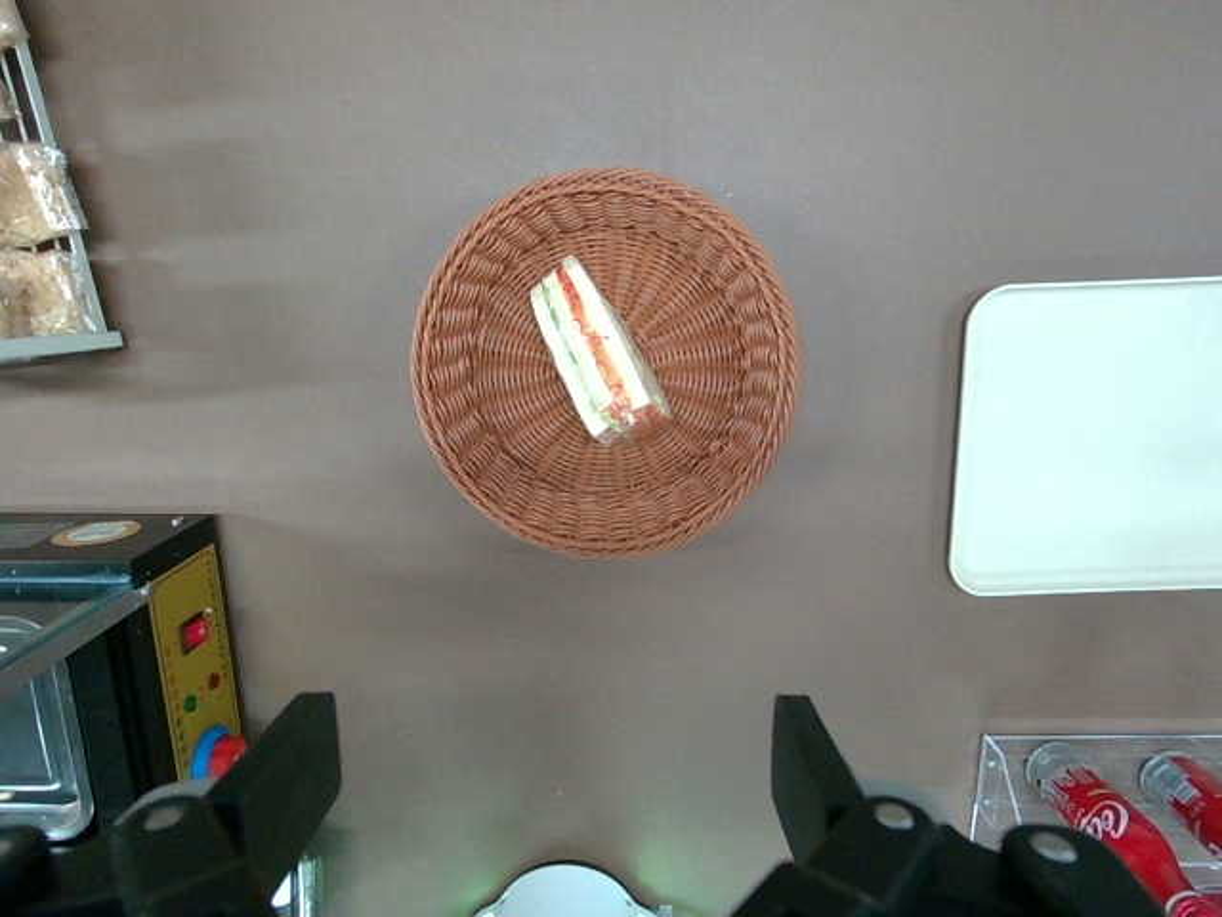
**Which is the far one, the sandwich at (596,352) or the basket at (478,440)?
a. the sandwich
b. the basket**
b

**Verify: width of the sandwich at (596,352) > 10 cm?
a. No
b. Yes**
a

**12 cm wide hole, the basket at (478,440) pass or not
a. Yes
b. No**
b

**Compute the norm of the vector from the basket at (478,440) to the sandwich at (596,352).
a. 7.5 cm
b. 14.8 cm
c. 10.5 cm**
b

